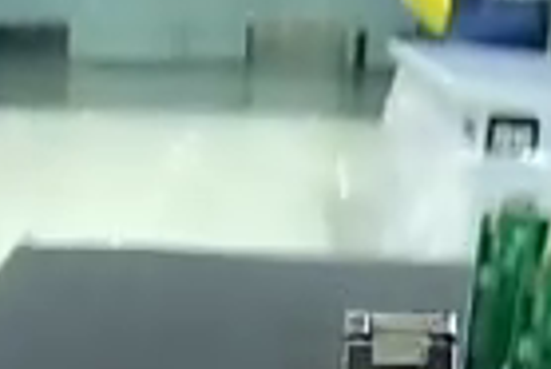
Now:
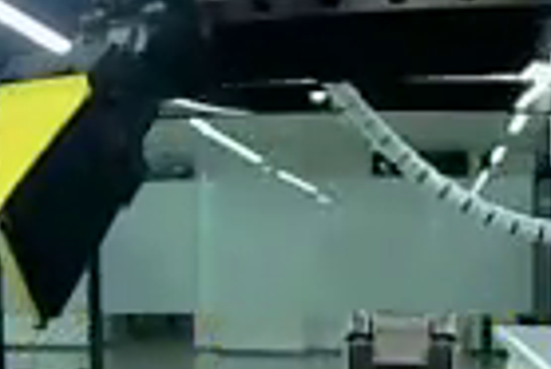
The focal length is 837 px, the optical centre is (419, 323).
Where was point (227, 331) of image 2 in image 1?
[104, 41]
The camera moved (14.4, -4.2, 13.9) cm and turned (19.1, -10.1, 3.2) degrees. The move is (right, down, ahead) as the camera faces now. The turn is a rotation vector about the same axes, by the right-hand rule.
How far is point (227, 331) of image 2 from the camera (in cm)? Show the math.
In image 1: (104, 41)
Lens distortion: too large to triangulate
Depth ≈ 568.1 cm
